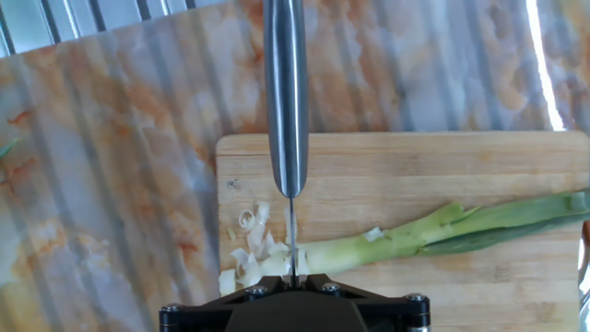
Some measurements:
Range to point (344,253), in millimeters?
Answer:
roughly 366 mm
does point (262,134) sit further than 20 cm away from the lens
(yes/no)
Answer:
yes
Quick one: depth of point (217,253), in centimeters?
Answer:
roughly 38.8 cm
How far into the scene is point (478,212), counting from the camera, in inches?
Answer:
roughly 14.6 in
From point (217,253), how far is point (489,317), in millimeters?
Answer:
roughly 261 mm
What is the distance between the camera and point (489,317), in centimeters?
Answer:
roughly 39.1 cm
